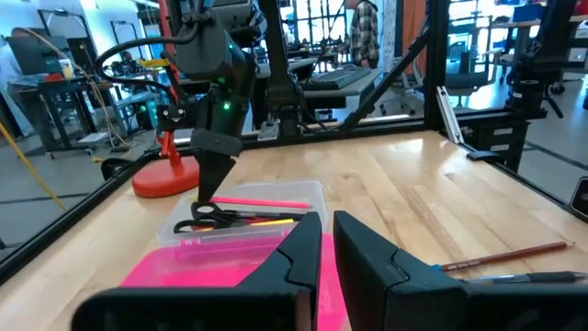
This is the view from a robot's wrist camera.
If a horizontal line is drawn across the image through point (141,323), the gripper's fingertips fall above it.
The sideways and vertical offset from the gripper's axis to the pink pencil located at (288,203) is 2 cm left and 14 cm down.
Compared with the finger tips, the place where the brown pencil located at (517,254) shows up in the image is lower.
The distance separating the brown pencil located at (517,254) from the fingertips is 33 cm.
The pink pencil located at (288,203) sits 33 cm from the gripper's fingertips.
